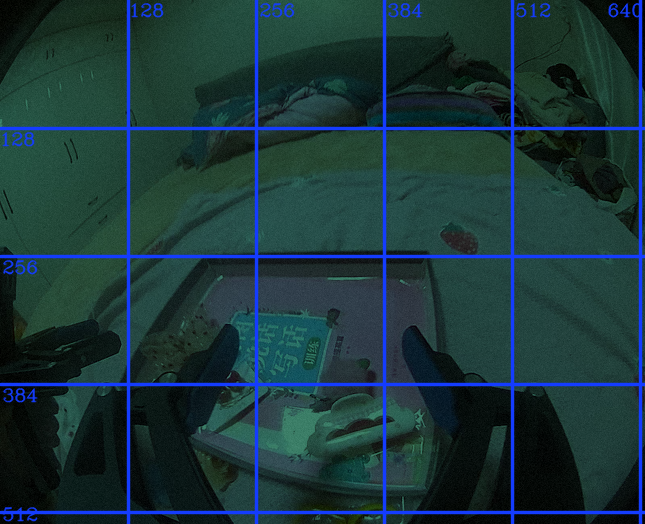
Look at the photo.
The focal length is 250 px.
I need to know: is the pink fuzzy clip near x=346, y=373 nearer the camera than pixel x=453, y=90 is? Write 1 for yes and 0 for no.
1
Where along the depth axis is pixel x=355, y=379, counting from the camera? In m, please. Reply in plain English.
Roughly 0.164 m from the viewpoint.
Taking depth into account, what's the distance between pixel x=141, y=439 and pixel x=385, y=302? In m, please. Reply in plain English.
I get 0.314 m.
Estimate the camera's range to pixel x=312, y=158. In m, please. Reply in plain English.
Pixel x=312, y=158 sits about 0.739 m away.
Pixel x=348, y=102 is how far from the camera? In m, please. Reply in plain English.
Around 0.954 m.
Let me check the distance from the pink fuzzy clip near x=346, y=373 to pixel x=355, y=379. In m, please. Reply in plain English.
Around 0.009 m, point to point.
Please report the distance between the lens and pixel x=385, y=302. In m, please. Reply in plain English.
0.251 m from the camera.
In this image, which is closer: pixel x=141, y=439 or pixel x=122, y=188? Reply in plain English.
pixel x=141, y=439
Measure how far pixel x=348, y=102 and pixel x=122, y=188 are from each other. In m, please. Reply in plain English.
Best guess: 2.148 m.
